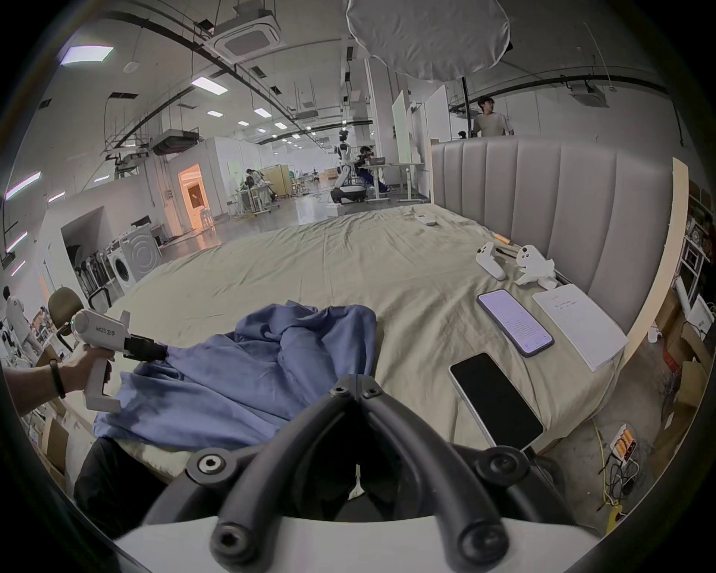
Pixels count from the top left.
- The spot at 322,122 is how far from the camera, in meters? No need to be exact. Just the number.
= 6.0
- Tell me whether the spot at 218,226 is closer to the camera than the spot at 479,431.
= nope
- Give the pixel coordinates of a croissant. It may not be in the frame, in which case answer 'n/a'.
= n/a
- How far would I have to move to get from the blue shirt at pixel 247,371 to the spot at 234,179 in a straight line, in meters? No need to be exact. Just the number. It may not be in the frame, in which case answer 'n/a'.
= 8.0
